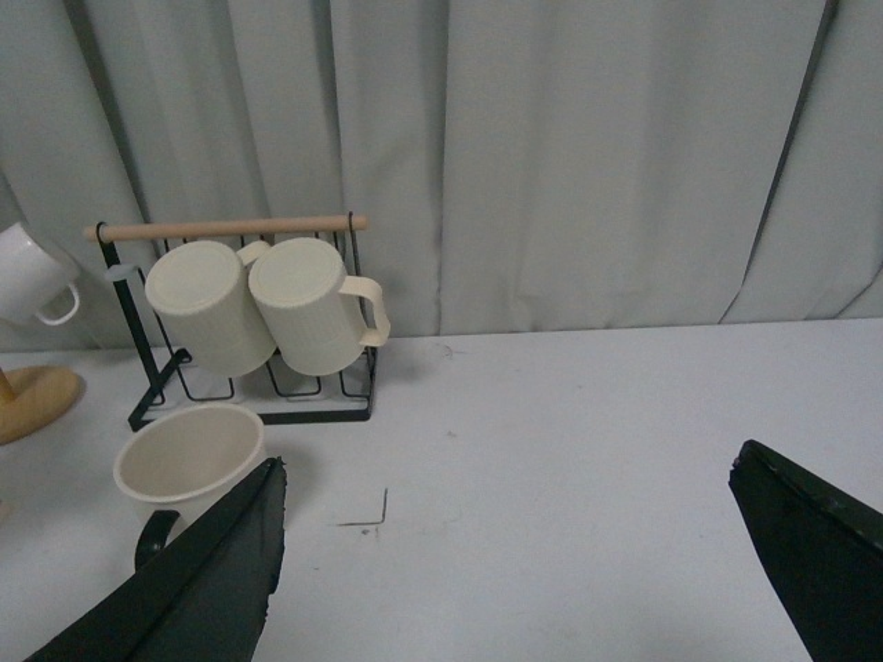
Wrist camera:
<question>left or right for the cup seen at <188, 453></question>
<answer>Left.</answer>
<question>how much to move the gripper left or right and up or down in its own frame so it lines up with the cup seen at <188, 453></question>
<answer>196 millimeters left, then 207 millimeters down.</answer>
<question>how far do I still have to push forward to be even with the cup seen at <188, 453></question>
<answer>231 millimeters.</answer>
